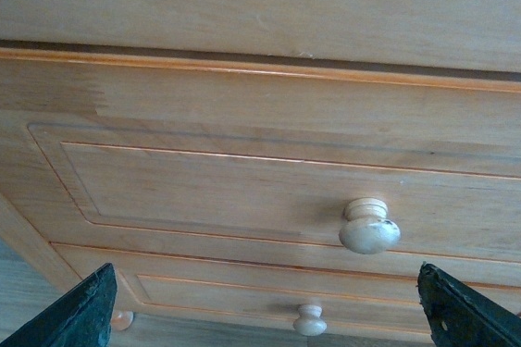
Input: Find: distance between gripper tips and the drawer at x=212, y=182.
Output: Close to 7.0 centimetres.
